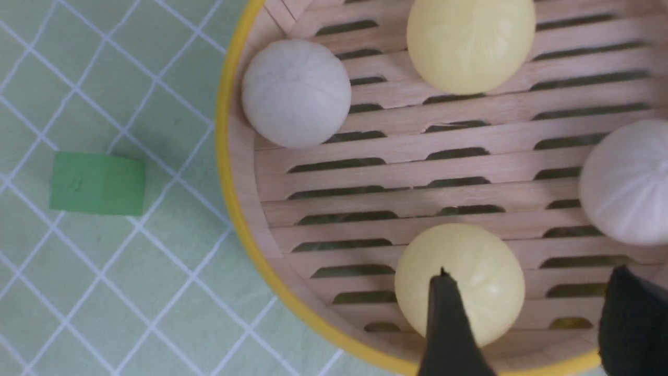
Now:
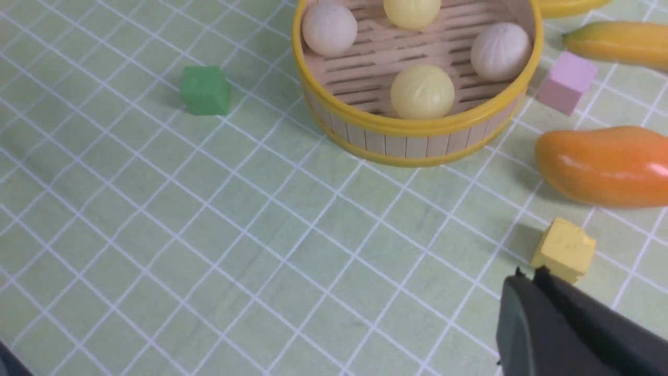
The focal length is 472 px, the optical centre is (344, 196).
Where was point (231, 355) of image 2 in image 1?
out of view
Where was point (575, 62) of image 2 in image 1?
out of view
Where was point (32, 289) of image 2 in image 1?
out of view
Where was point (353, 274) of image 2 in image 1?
out of view
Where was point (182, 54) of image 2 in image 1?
[74, 86]
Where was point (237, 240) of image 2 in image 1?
out of view
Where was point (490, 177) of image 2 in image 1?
out of view
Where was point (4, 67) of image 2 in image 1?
out of view
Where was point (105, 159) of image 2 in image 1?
out of view
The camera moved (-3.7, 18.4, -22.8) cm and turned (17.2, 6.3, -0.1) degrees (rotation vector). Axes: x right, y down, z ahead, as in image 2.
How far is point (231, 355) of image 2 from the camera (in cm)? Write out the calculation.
Same point in image 1: out of view, so can't triangulate
Depth by eye ≈ 38.8 cm
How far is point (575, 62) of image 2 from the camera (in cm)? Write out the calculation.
Same point in image 1: out of view, so can't triangulate
Depth by eye ≈ 42.6 cm
